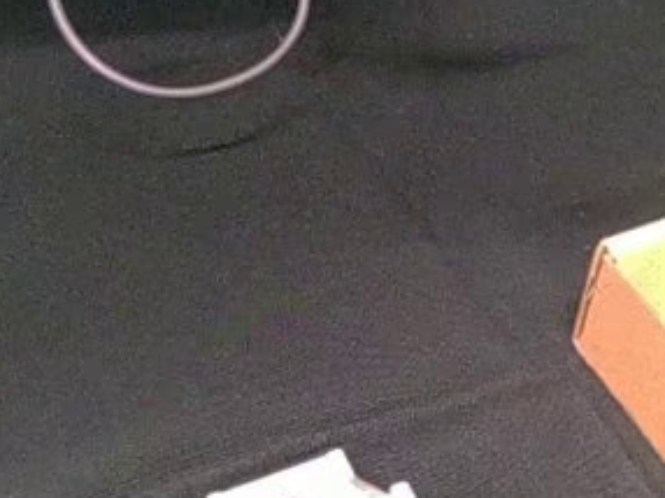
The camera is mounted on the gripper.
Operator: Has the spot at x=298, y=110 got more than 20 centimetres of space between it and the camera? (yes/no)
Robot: Yes.
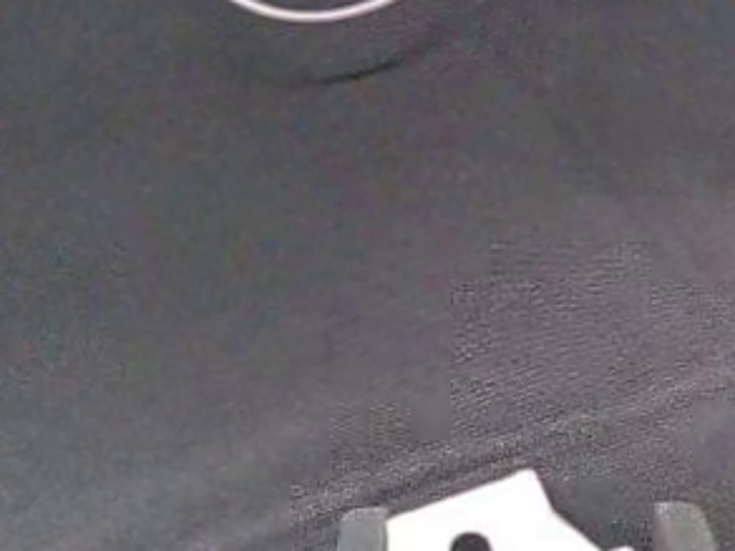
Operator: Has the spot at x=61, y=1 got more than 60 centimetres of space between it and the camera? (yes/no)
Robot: No.
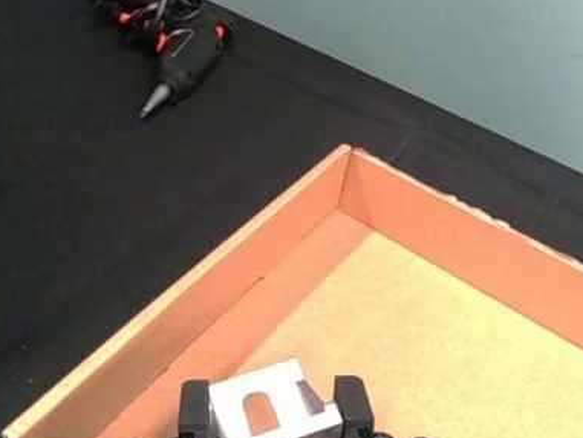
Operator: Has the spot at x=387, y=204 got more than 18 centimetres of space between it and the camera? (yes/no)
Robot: Yes.
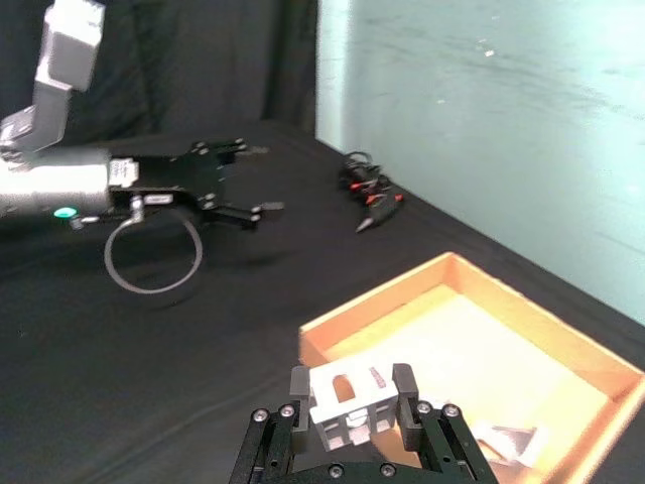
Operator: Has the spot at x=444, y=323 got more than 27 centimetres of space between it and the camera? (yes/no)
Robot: Yes.
